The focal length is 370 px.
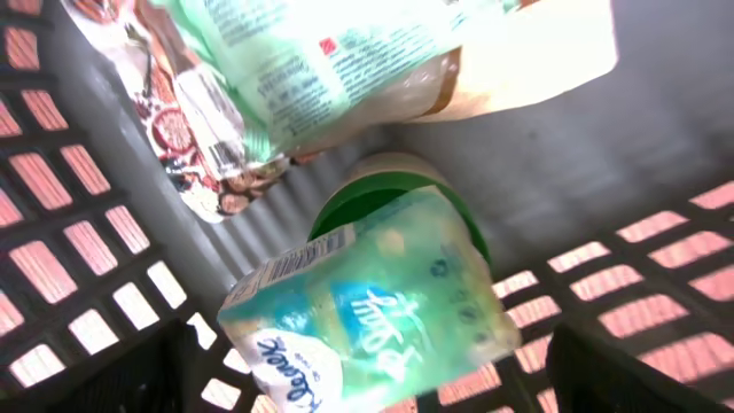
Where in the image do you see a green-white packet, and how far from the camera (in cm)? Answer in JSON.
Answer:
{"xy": [310, 69], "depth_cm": 13.5}

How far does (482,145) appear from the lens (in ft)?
0.65

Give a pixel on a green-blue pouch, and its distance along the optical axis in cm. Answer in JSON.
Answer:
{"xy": [367, 310], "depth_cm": 10.1}

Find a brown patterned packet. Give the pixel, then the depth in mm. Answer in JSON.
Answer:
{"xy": [182, 126], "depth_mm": 179}

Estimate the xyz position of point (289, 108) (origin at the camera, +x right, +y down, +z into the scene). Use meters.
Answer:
(-0.029, -0.036, 0.137)

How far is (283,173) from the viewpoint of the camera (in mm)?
188

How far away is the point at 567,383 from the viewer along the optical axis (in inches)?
3.42

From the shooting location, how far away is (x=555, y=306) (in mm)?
165

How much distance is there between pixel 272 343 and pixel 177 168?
0.12 metres

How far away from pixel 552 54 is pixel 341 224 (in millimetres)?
130

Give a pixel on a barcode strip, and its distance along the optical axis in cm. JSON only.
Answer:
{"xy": [291, 266], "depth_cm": 11.1}

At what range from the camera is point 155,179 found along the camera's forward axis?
20.5 centimetres

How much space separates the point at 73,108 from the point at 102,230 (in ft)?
0.21

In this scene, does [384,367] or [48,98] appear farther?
[48,98]

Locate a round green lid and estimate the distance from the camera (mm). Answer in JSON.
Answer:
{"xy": [367, 196], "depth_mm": 124}

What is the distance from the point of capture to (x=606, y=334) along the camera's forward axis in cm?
14.2

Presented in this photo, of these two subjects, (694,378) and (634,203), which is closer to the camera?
(694,378)

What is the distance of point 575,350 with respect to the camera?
0.275 feet

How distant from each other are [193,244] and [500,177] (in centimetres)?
17.8

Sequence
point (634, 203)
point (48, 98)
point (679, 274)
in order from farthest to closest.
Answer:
point (634, 203), point (48, 98), point (679, 274)

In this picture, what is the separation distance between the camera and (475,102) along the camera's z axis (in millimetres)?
182

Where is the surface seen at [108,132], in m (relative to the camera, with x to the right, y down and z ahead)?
(-0.138, -0.040, 0.196)
